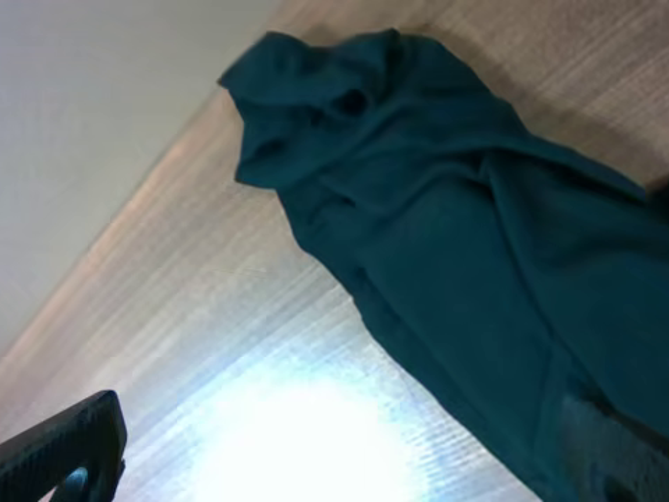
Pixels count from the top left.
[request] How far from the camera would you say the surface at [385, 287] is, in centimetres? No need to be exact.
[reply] 27 centimetres
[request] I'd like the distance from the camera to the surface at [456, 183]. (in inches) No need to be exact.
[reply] 10 inches
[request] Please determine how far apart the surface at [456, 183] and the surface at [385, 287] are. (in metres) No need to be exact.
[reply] 0.07 metres
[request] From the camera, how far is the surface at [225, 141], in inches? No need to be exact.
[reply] 17 inches
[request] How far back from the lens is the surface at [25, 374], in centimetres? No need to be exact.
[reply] 59 centimetres
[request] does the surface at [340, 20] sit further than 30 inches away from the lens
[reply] no
